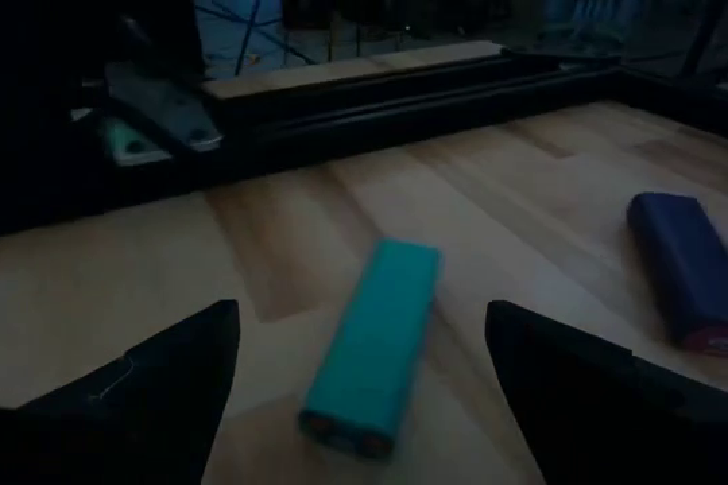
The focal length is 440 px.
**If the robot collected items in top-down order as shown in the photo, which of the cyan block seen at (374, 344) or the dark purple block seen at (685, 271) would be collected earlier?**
the dark purple block

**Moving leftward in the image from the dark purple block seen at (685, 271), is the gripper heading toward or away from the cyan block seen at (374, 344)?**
toward

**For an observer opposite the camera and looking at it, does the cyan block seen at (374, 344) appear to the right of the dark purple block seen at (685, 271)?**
yes

